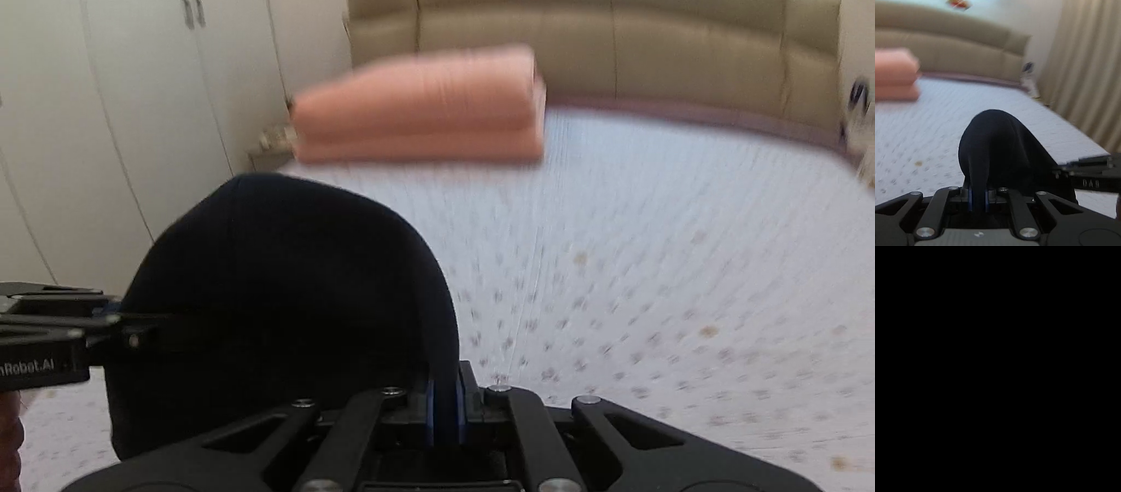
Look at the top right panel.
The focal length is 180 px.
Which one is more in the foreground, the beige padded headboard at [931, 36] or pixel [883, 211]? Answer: Pixel [883, 211].
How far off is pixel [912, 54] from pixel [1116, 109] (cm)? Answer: 177.3 cm.
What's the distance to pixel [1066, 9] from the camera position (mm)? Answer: 1726 mm.
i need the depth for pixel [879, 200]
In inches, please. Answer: 10.5 in.
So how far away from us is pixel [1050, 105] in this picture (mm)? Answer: 2047 mm.
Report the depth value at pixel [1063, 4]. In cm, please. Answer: 180.6 cm.
